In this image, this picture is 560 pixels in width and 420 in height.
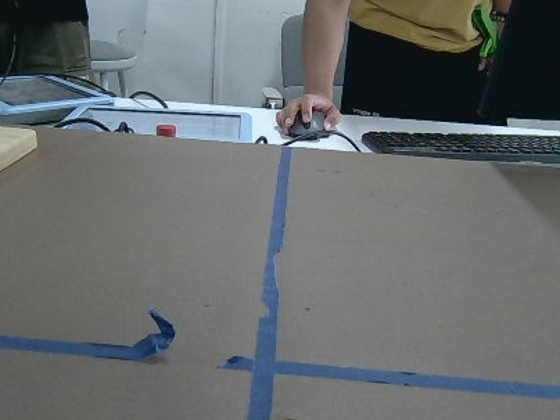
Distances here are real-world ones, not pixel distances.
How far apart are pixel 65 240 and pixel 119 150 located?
0.707 feet

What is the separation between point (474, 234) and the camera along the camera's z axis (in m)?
0.480

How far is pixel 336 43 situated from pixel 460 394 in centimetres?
113.5

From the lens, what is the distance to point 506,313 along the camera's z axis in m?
0.366

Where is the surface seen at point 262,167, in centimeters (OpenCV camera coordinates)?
(-1.6, -4.0, 60.1)

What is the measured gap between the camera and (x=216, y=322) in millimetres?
330

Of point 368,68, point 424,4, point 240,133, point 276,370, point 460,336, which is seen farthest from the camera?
point 368,68

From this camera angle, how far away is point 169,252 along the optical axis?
15.99 inches

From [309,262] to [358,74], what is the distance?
122.0 centimetres

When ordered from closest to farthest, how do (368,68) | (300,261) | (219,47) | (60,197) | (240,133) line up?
(300,261)
(60,197)
(240,133)
(368,68)
(219,47)

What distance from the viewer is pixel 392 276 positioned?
40.1cm

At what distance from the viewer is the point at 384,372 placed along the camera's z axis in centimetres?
30.1

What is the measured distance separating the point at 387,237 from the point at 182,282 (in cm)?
16.3

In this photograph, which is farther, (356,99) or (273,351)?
(356,99)

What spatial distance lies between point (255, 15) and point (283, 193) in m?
2.076

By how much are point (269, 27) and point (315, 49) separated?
122.4 cm

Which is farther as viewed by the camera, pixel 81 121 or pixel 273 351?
pixel 81 121

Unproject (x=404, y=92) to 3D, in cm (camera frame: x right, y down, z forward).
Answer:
(29.5, -28.0, 156.3)

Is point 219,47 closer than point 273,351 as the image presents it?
No

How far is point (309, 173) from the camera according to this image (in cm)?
58.9

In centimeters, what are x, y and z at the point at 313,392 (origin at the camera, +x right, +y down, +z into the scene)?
(1.5, 8.1, 28.1)

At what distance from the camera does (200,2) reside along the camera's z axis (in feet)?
8.058

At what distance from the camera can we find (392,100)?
1573 millimetres
